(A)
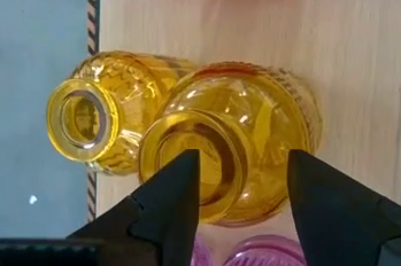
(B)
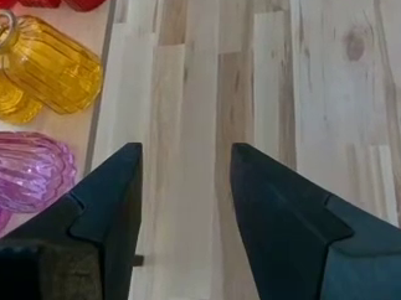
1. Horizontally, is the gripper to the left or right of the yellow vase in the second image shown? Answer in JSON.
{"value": "right"}
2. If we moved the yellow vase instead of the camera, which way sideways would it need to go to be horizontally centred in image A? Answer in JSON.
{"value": "right"}
